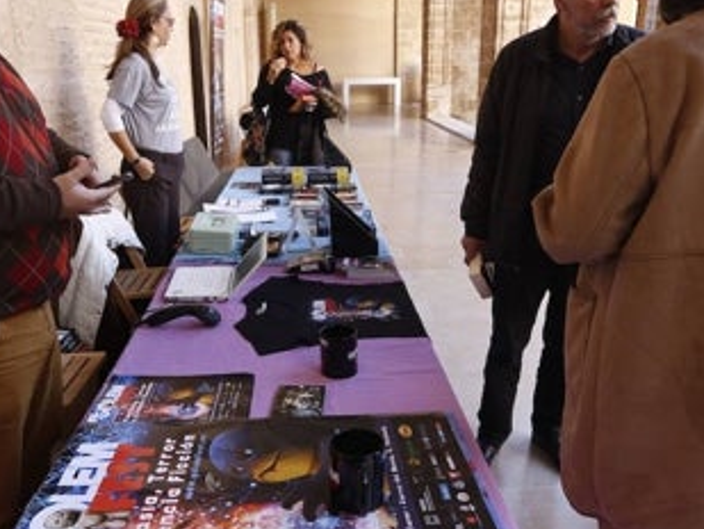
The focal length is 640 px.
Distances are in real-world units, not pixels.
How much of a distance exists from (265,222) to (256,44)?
1384 cm

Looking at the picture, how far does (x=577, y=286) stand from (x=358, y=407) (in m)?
0.54

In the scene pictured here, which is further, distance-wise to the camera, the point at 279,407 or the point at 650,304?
the point at 279,407

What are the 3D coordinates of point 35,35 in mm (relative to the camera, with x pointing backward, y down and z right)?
(-3134, -1182, -1639)

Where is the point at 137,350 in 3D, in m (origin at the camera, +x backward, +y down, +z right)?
(-1.69, 0.23, -0.59)

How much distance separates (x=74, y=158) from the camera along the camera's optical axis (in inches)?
68.7

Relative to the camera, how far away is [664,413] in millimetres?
1200

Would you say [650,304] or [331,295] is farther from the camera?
[331,295]

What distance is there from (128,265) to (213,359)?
7.26 ft

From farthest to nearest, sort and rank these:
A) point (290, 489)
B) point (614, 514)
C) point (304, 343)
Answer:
point (304, 343)
point (614, 514)
point (290, 489)

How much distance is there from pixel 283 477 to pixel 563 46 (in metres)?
1.65

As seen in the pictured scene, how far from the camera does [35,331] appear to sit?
5.23 ft

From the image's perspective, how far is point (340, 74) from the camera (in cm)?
1992

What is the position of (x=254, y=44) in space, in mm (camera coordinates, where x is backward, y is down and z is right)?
(-15053, -5301, -2400)

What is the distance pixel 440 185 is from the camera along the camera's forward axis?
7377 mm

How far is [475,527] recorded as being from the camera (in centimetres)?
104

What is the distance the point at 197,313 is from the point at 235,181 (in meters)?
2.01

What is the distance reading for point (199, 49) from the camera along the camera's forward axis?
25.3 ft

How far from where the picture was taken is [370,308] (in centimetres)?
193

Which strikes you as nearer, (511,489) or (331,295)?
(331,295)

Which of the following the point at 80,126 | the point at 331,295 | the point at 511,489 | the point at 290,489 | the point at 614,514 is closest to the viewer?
the point at 290,489

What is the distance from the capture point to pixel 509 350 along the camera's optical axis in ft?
7.92

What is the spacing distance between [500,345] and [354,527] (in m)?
1.53
